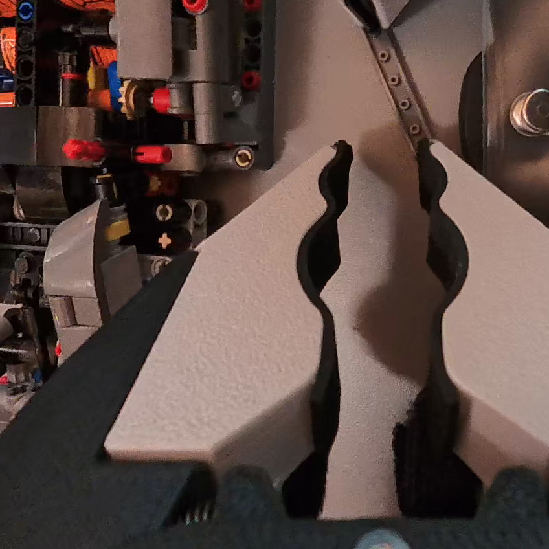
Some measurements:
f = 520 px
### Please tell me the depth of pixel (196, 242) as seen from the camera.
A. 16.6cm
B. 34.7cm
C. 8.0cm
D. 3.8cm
A. 16.6cm

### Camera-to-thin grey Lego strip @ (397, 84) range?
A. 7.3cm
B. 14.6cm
B. 14.6cm

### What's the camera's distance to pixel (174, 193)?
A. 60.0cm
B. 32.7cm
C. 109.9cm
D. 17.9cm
D. 17.9cm

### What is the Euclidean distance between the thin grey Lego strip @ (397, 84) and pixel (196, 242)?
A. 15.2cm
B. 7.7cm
B. 7.7cm

